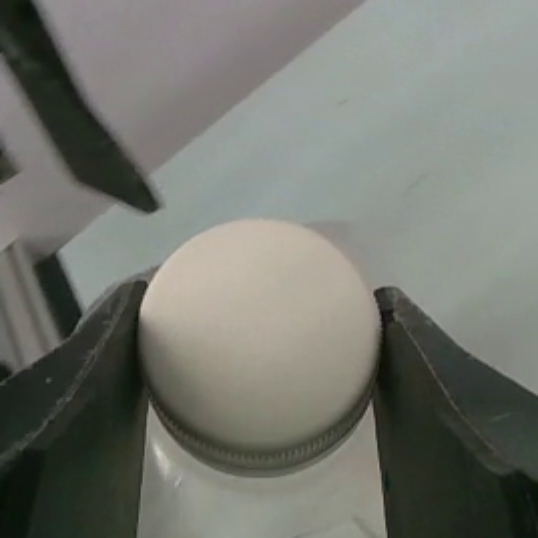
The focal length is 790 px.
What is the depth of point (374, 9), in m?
0.837
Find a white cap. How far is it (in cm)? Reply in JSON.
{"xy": [255, 316], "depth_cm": 12.2}
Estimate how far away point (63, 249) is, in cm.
84.3
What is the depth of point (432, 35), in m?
0.771
